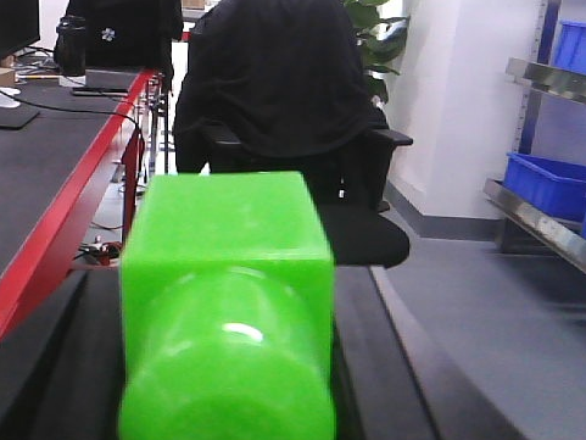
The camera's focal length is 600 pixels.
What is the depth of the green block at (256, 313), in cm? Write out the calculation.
Actual span ≈ 3.0 cm
Edges: (122, 313), (334, 313)
Span in the image = 334 − 122 = 212 px
Distance from the camera = focal length × actual span / span in the image = 600 × 3.0 / 212 = 8.5 cm
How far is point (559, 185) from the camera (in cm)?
247.6
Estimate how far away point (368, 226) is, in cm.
170.2
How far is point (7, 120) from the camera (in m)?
1.368
